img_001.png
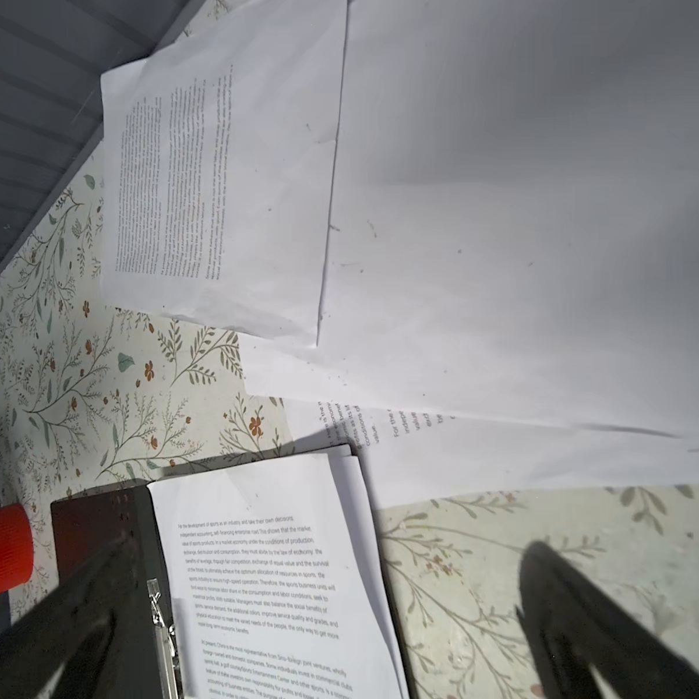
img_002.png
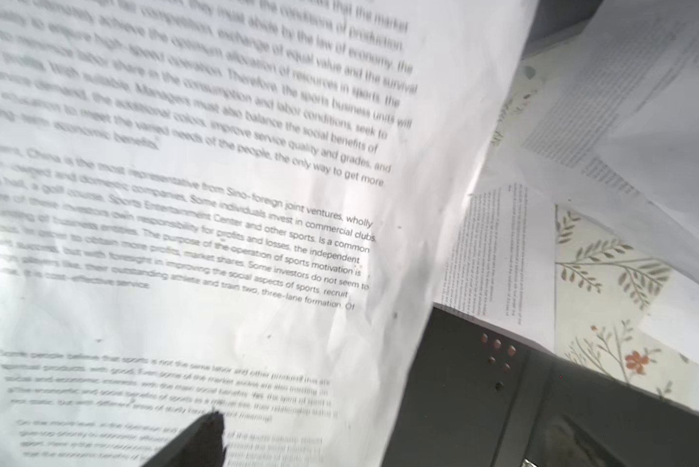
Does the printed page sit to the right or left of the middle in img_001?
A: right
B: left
B
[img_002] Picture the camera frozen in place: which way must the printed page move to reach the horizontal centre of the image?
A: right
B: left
B
